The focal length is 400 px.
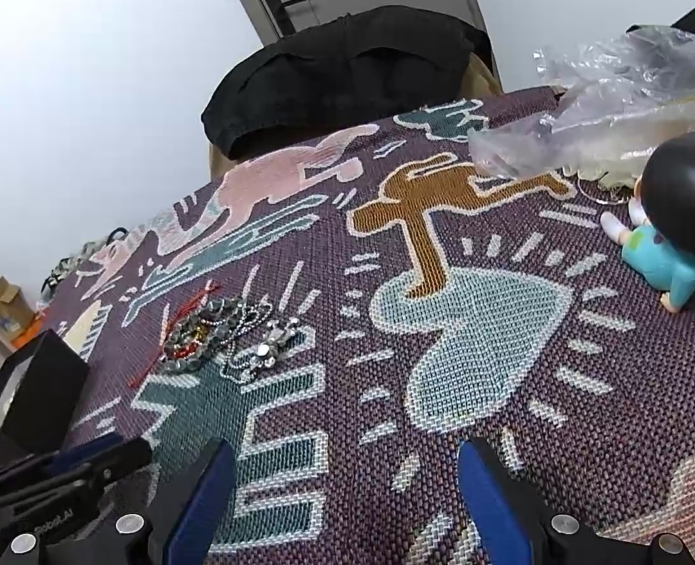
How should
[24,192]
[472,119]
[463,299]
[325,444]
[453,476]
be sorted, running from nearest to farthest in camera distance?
[453,476], [325,444], [463,299], [472,119], [24,192]

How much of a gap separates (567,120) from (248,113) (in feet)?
1.748

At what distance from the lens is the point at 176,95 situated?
147.6cm

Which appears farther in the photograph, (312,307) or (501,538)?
(312,307)

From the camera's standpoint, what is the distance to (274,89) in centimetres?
60.1

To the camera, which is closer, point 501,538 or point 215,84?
point 501,538

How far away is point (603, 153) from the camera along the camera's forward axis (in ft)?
0.623

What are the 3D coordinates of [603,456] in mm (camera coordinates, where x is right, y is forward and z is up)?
(99, 118, -62)

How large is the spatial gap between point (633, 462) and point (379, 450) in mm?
108

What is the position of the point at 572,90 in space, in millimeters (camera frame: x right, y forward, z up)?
(181, 260, 165)

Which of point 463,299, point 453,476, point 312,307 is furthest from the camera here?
point 312,307

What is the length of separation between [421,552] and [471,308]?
0.126 meters

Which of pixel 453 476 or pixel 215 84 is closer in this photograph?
pixel 453 476

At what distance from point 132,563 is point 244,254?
31.4 cm

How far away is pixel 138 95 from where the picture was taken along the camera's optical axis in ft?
4.728

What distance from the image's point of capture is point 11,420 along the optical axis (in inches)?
8.34

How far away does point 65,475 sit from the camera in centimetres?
13.7

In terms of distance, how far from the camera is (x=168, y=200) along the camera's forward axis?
1766mm

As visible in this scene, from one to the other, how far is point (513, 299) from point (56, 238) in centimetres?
233.3

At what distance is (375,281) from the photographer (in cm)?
25.2

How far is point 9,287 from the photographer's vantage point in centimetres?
186.5

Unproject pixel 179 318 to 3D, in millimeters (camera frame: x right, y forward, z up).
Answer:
(-142, 315, -27)

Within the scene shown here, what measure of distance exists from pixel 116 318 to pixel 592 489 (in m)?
0.433
